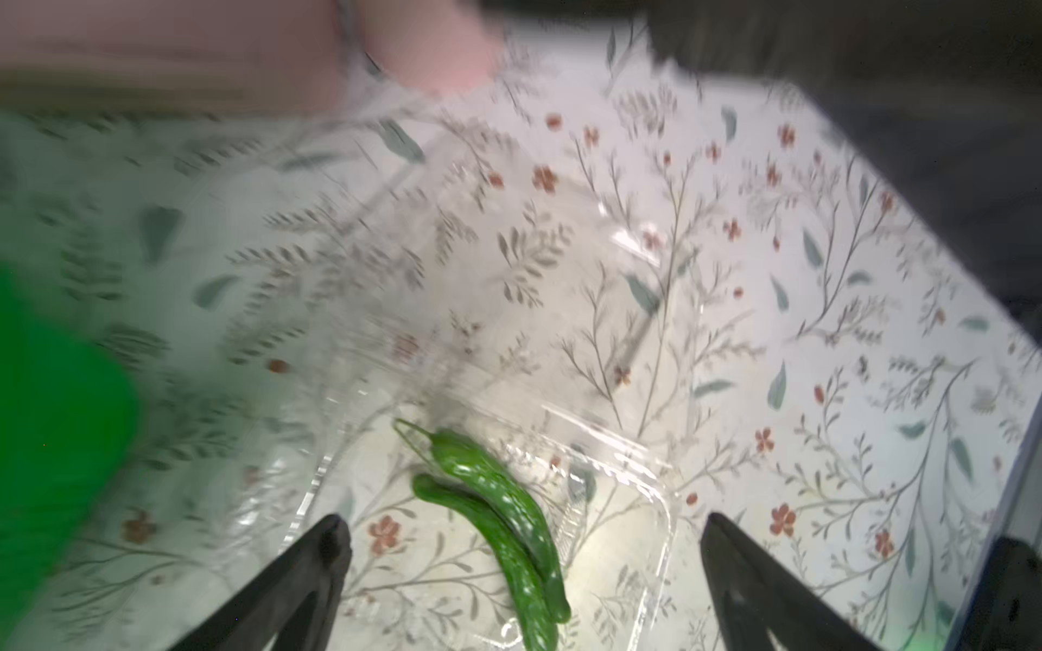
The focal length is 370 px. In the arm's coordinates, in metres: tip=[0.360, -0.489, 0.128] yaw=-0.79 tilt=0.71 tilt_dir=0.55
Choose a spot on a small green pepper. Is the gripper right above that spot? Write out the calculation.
Small green pepper: at (464, 462)
Where the gripper would land: (484, 472)
Offset right in the picture ≈ -0.010 m
Offset up in the picture ≈ 0.006 m
Picture right, in the arm's axes = (cos(yaw), sin(yaw)) = (cos(-0.79), sin(-0.79)) = (0.704, -0.710)
Picture up, in the arm's axes = (-sin(yaw), cos(yaw)) = (0.710, 0.704)
Move = offset right * picture right + offset up * picture up = -0.010 * (0.704, -0.710) + 0.006 * (0.710, 0.704) = (-0.003, 0.011) m
Target = tip + move = (0.360, -0.489) + (-0.003, 0.011) = (0.357, -0.478) m
Distance to move = sqrt((-0.003)^2 + 0.011^2) = 0.011 m
Lined up (within 0.02 m)? 0.011 < 0.02, so yes
